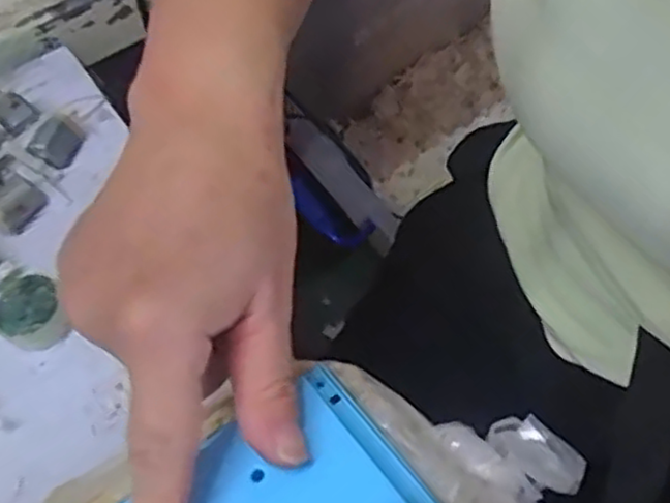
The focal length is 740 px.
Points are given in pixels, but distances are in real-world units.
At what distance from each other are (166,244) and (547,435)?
144 millimetres

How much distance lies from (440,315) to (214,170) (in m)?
0.303

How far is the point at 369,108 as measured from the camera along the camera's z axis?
105.5 centimetres

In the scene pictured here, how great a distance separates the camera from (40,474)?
323 mm

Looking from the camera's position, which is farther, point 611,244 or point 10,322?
point 10,322

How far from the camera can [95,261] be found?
0.243 m

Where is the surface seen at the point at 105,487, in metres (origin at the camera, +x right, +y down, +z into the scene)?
(-0.082, 0.085, 0.274)

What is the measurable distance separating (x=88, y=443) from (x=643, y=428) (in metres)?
0.240

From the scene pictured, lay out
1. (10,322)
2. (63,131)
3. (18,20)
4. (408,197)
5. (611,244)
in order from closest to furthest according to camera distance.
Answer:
(611,244), (10,322), (63,131), (18,20), (408,197)

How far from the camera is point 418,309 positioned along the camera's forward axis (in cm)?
51.4

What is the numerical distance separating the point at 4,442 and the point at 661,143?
0.956ft

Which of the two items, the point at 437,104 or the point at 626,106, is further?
the point at 437,104

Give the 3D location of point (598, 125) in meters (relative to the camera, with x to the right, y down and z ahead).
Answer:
(0.084, -0.040, 0.228)

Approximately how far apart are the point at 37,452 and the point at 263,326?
14.8 centimetres

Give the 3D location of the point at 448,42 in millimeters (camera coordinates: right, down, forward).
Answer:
(169, -310, 1087)

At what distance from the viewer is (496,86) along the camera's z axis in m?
1.059

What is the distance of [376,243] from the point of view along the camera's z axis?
813 mm

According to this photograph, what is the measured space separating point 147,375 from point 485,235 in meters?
0.343

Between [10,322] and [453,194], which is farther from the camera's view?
[453,194]

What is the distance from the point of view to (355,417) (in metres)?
0.269

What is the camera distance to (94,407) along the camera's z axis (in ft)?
1.106

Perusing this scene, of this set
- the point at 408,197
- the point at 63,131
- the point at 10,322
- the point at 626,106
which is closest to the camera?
the point at 626,106

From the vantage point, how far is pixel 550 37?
0.755 feet
